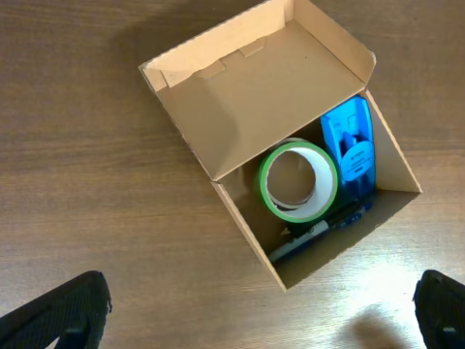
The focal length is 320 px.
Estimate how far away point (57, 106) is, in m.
0.366
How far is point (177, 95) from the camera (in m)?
0.352
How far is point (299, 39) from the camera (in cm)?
37.7
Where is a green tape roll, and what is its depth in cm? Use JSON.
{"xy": [314, 207], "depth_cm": 36.7}
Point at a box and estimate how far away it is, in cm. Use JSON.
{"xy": [247, 83], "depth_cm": 35.2}
